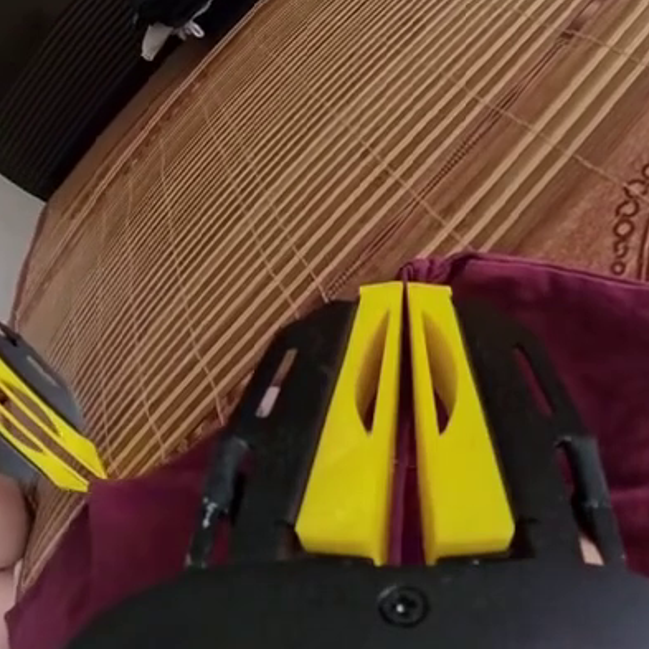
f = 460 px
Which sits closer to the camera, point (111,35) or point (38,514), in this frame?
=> point (38,514)
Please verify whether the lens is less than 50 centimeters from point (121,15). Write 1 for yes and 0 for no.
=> 0
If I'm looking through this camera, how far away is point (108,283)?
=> 56.7 centimeters
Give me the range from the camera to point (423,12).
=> 32.9 centimeters
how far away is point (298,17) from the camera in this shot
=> 50.8 centimeters
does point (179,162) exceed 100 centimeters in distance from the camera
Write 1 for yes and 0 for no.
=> 0
